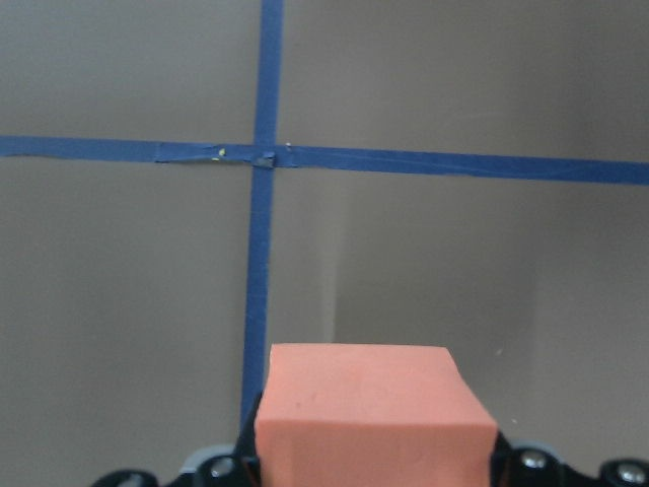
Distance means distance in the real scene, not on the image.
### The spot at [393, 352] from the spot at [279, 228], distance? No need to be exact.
9 cm.

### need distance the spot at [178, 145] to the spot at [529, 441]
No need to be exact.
21 cm.

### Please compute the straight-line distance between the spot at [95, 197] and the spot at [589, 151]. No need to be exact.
23 cm.

